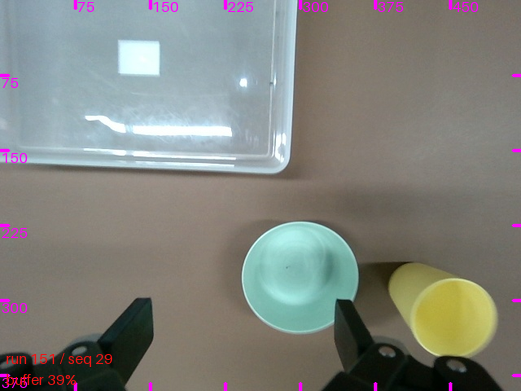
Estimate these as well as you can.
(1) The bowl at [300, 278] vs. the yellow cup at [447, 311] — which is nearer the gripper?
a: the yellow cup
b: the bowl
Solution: b
